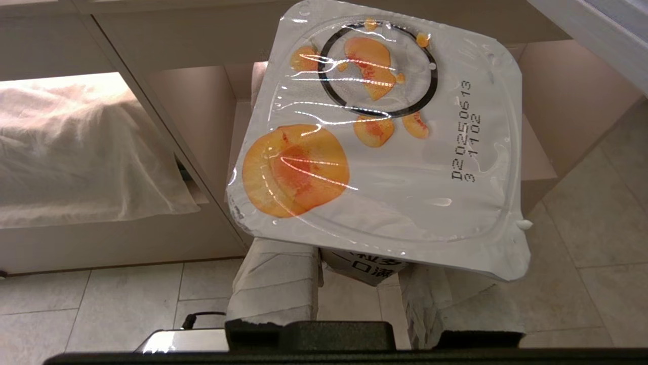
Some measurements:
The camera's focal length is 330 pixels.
extra camera distance the point at (201, 296) compared to the point at (0, 89) - 38.2 centimeters
real distance the pale tiled floor at (597, 253) to the point at (575, 187) - 26.8 centimeters
the pale tiled floor at (597, 253) vs the point at (548, 52) farther - The pale tiled floor at (597, 253)
closest to lens, the point at (102, 154) or the point at (632, 197) - The point at (102, 154)
the point at (605, 270) z distance from camera - 112.4 centimeters
Euclidean the point at (548, 52)–the point at (605, 270) - 82.1 centimeters
the point at (575, 187) depth value - 128.7 centimeters
